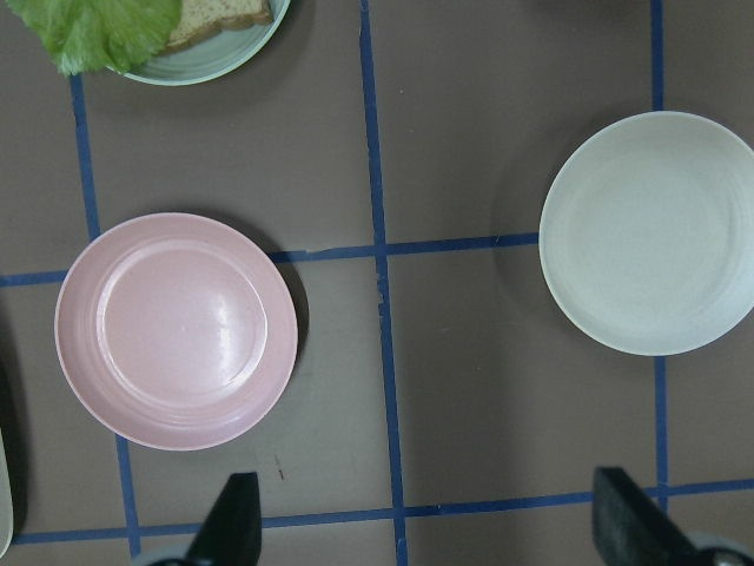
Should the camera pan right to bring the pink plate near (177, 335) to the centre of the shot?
no
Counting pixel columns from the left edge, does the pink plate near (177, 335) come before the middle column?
yes
